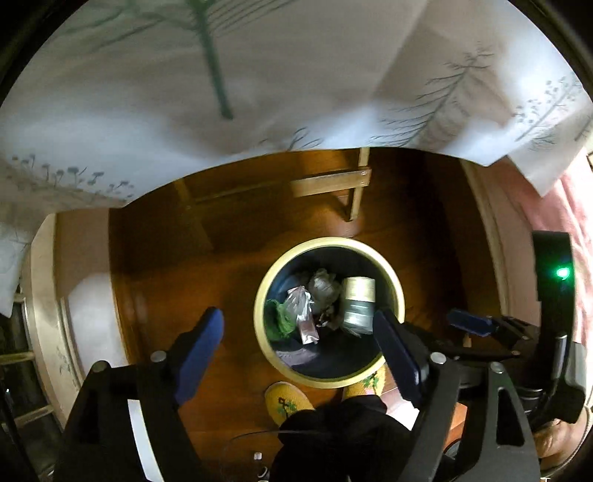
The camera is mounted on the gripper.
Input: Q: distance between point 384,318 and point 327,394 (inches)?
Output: Approximately 22.4 in.
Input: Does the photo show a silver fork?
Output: Nope.
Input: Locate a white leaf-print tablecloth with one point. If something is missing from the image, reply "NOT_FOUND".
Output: 259,73
